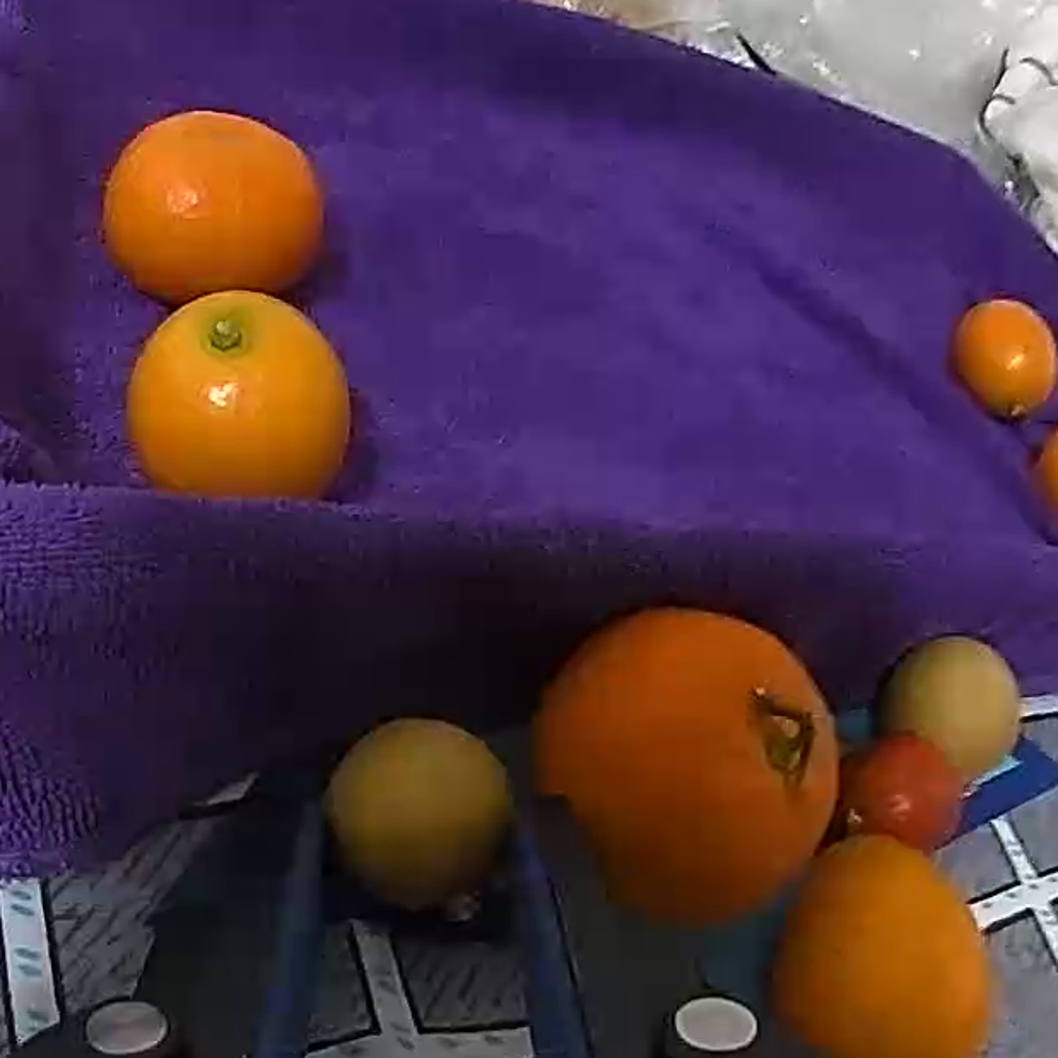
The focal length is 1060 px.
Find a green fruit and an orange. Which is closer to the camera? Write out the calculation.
Green fruit: pixel (958, 696), depth ~ 16.1 cm
Orange: pixel (236, 395), depth ~ 13.6 cm
Comparison: 13.6 < 16.1
Closer to the camera: orange
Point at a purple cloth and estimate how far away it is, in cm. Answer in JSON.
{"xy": [645, 301], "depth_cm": 24.2}
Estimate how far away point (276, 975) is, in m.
0.087
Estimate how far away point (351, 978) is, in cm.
12.1
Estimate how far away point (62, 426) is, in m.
0.152
